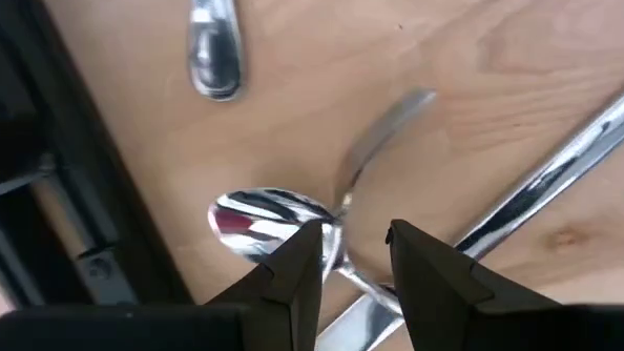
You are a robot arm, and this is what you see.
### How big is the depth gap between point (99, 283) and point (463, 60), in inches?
About 1.1 in.

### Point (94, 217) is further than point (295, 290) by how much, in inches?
About 2.9 in.

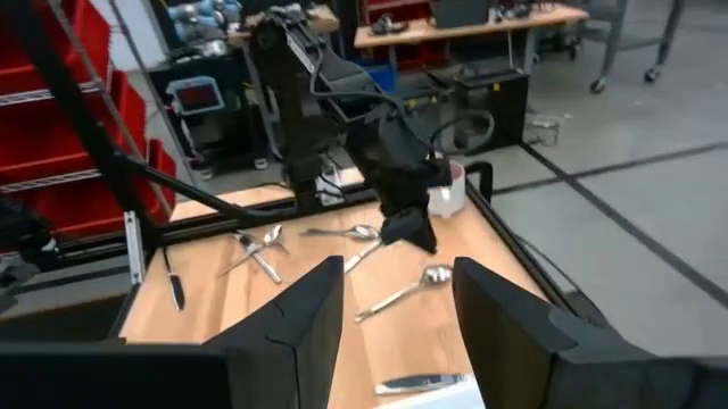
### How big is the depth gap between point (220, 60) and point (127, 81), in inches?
About 32.2 in.

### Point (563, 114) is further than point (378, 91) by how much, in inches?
About 106.5 in.

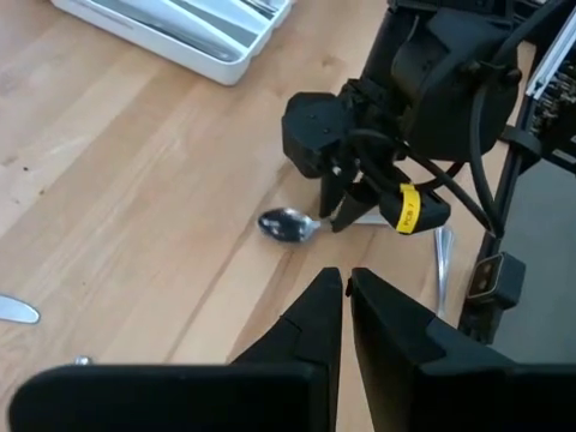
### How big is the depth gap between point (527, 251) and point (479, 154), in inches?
About 40.1 in.

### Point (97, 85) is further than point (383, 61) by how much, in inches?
About 6.4 in.

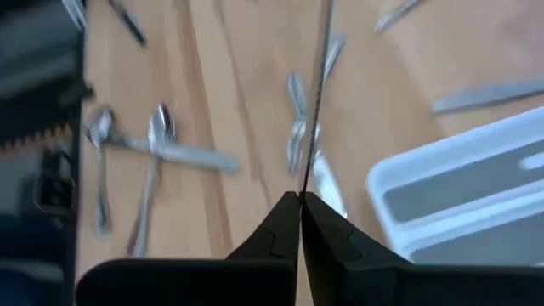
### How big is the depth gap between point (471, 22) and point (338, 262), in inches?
About 9.6 in.

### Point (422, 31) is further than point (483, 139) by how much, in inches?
About 3.5 in.

